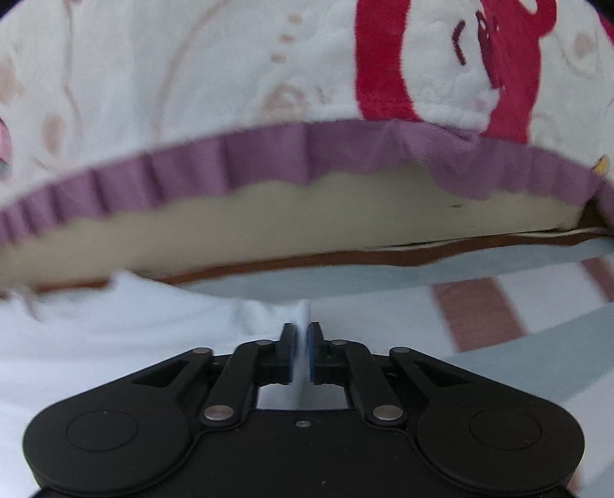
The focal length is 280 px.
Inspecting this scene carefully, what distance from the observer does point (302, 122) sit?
0.552 ft

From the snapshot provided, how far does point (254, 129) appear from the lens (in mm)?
174

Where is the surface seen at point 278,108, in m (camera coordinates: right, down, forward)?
(-0.015, -0.100, 0.165)

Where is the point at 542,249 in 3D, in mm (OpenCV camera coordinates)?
(266, -15, 231)

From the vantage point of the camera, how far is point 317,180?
209 mm

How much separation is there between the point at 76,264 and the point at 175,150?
19.7 centimetres

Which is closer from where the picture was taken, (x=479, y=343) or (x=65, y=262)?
(x=479, y=343)

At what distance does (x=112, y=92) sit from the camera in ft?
0.476

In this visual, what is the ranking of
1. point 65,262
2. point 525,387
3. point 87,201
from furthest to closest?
point 65,262 → point 87,201 → point 525,387

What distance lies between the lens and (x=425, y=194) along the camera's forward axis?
0.220 metres

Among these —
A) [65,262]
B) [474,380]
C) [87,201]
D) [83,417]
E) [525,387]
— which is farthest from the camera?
[65,262]

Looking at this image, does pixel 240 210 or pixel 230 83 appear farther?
pixel 240 210

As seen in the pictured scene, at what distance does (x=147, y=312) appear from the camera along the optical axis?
0.213 m

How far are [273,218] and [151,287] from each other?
4.99 inches

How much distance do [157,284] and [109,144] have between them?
0.423ft

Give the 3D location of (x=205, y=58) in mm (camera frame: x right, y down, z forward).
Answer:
(-62, -132, 141)

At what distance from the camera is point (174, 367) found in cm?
8.1

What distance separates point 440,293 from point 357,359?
6.08 inches

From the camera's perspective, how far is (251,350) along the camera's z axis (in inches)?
3.68

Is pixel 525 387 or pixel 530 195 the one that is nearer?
pixel 525 387

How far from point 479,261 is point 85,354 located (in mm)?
363

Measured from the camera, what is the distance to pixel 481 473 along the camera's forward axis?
0.111ft
